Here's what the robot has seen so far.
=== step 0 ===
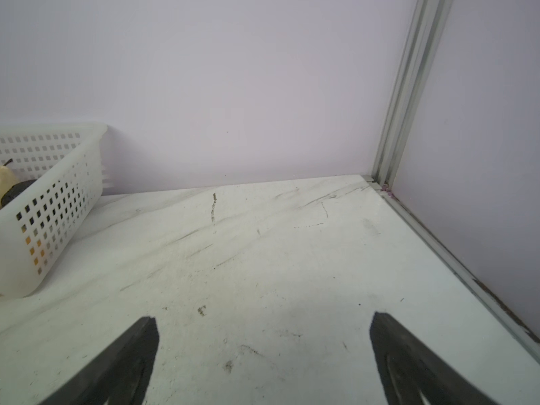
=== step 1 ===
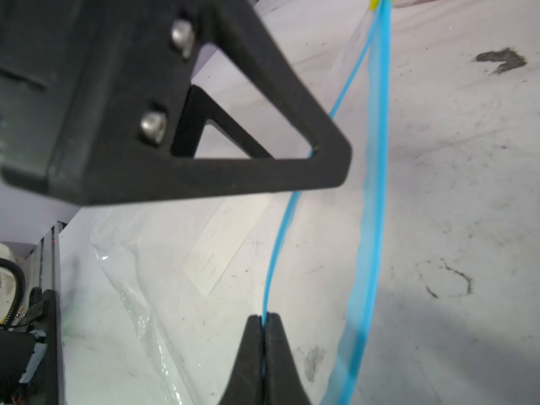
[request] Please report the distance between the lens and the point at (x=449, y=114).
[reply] 6.8 inches
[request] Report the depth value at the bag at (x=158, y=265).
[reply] 9.7 inches
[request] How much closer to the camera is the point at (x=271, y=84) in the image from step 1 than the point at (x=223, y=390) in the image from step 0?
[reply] 4.5 inches
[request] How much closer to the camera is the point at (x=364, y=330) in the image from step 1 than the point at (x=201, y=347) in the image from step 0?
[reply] 2.8 inches
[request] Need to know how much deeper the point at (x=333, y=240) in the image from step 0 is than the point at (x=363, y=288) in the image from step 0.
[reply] 2.1 inches
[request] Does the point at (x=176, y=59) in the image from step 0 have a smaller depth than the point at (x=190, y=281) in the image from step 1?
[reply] no
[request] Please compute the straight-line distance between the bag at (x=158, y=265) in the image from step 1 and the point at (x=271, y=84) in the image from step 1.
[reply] 9.5 inches
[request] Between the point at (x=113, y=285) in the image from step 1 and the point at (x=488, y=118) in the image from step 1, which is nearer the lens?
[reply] the point at (x=488, y=118) in the image from step 1
